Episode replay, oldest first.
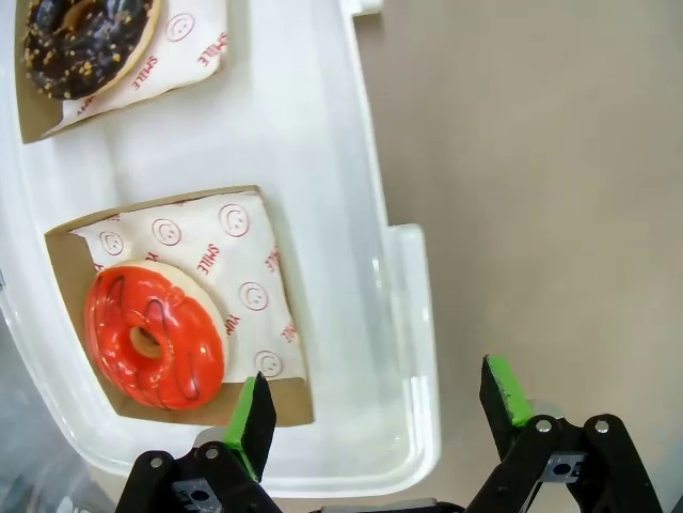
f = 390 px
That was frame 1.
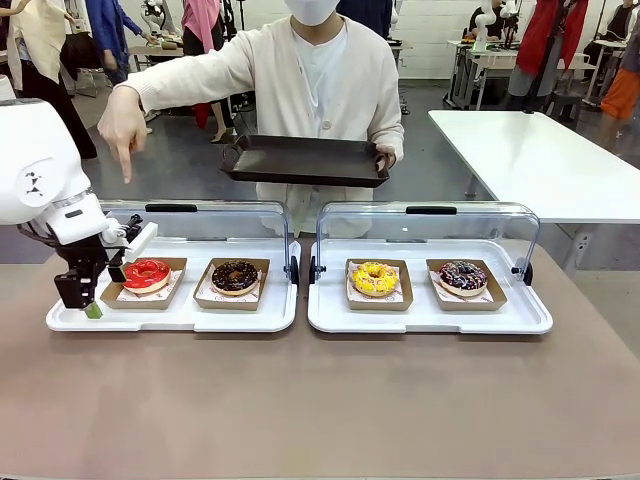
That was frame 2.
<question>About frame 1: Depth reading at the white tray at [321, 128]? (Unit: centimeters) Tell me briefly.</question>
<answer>Approximately 18.1 centimetres.</answer>
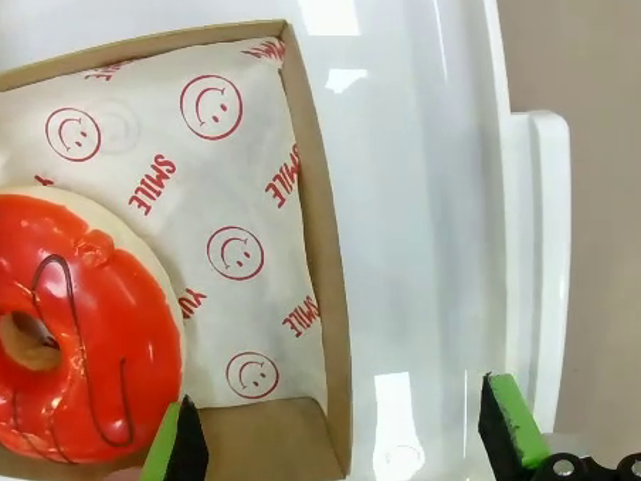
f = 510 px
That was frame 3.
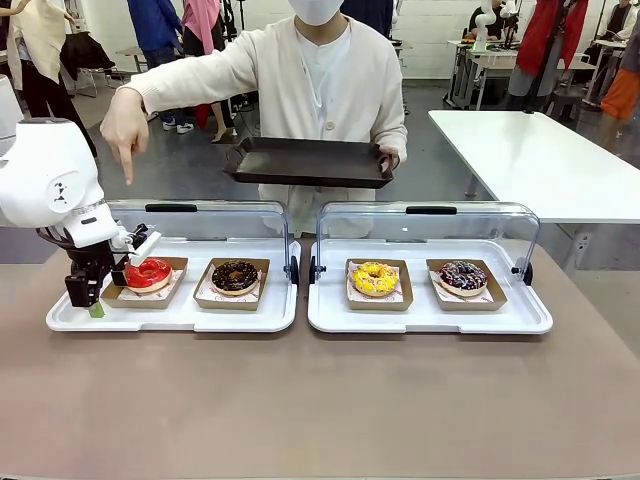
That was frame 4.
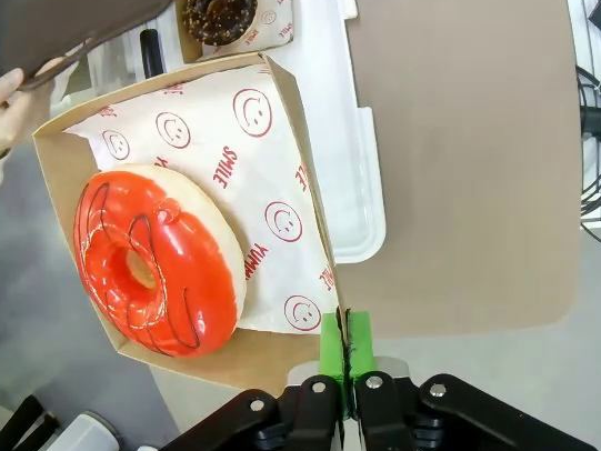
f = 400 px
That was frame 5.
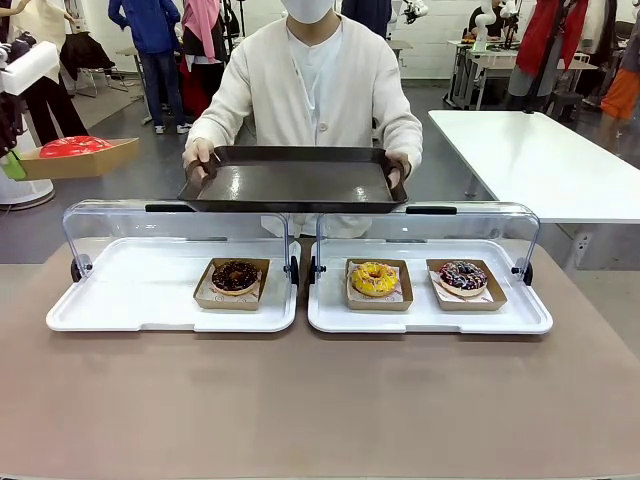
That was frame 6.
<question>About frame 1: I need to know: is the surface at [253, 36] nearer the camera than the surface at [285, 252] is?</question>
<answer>yep</answer>
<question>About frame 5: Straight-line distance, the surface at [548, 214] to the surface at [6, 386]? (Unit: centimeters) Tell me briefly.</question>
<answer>Just about 419.8 centimetres.</answer>
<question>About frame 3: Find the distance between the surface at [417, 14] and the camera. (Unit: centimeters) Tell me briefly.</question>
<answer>13.2 centimetres from the camera.</answer>
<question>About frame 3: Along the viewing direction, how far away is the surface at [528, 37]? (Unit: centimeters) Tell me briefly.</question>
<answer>Approximately 13.9 centimetres.</answer>
